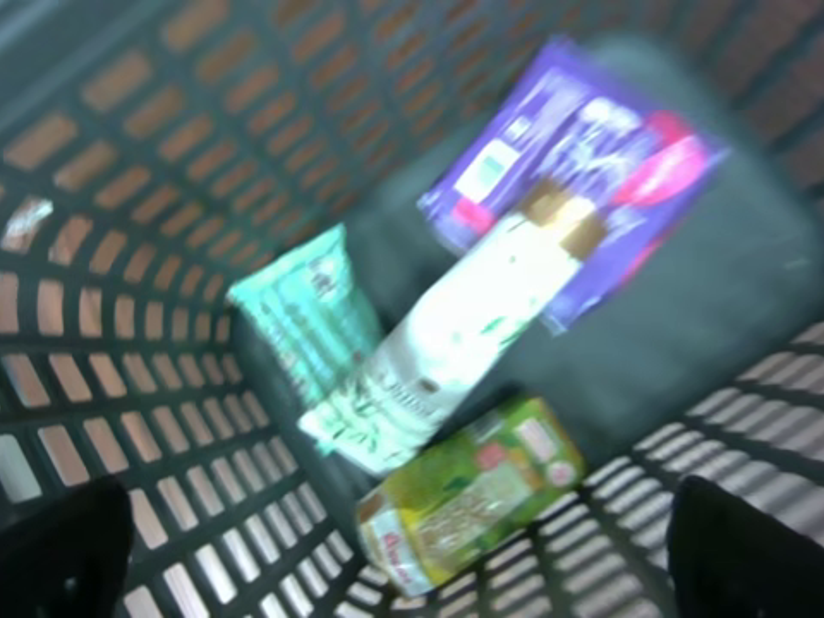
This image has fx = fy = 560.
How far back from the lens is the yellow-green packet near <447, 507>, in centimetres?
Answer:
~31.7 centimetres
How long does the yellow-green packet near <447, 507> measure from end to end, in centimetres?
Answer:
~13.3 centimetres
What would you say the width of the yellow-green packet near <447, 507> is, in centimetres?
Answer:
~6.5 centimetres
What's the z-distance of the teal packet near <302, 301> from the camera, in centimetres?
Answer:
~36.3 centimetres
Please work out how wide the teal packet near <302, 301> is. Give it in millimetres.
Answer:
~71 millimetres
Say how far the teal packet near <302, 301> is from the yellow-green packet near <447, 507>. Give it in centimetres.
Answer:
~15.5 centimetres
